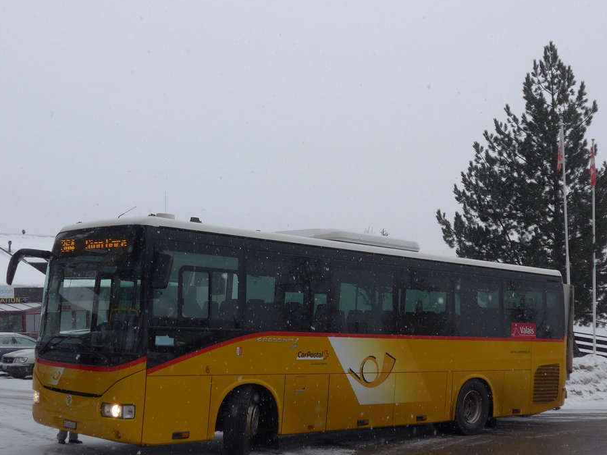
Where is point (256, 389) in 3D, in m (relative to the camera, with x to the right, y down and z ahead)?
(-0.65, 2.27, 11.00)

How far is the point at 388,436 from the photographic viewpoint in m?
14.0

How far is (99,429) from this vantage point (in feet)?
31.5

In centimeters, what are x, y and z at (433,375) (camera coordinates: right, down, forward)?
(227, 257, 1370)

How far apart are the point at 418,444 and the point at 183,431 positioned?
4.58 metres

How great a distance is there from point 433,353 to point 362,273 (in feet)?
7.29

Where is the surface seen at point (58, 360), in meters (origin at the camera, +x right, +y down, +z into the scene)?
(-3.18, 1.73, 10.26)

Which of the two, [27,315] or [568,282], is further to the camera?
[27,315]

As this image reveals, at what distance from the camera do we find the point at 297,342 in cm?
1148

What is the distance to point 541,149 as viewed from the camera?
34.6 meters

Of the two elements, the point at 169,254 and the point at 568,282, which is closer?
the point at 169,254

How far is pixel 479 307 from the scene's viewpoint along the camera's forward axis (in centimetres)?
1465

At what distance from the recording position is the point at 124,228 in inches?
399

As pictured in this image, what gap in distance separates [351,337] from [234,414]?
8.15ft

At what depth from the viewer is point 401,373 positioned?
13068 mm

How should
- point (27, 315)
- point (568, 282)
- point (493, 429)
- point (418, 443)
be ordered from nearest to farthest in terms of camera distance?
point (418, 443) < point (493, 429) < point (568, 282) < point (27, 315)

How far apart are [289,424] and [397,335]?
2703 mm

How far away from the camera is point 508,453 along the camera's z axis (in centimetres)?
1175

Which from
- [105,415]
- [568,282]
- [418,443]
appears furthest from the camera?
[568,282]

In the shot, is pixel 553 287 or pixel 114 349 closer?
pixel 114 349

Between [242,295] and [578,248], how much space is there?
24.6 metres

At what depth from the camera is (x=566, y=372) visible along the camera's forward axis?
1784cm

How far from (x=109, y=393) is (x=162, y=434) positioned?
847 mm
